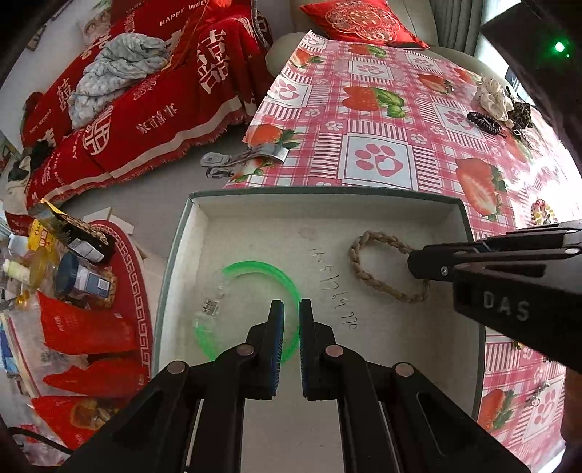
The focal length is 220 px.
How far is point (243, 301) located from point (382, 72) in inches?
15.88

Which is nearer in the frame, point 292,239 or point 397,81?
point 292,239

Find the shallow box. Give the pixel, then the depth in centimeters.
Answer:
(196,233), 16.4 centimeters

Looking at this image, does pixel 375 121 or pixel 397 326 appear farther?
pixel 375 121

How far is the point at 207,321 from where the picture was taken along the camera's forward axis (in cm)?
14.9

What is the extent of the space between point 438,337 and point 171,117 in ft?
3.464

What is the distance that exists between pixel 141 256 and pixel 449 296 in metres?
0.582

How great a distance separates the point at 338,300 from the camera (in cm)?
14.6

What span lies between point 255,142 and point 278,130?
3.2cm

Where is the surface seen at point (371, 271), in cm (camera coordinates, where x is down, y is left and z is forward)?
(1.6, -5.4, 15.0)

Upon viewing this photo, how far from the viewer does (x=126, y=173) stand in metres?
0.911

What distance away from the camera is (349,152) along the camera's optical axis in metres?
0.202

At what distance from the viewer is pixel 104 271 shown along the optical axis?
395 mm

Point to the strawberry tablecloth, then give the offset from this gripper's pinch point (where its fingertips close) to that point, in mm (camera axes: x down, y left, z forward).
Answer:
(378, 127), offset (-170, -95, 81)

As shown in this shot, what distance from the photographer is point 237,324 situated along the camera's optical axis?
0.147m

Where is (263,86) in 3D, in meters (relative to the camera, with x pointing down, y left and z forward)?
(-0.602, 0.112, 0.670)

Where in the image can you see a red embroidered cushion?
(359, 22)

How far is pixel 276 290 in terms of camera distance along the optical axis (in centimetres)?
15.3

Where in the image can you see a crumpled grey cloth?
(116, 69)

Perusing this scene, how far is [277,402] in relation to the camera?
12.2 centimetres

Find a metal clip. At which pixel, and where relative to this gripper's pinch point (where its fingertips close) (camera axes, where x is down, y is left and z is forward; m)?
[262, 150], offset (-0.134, 0.032, 0.079)

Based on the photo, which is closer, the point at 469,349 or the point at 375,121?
the point at 469,349
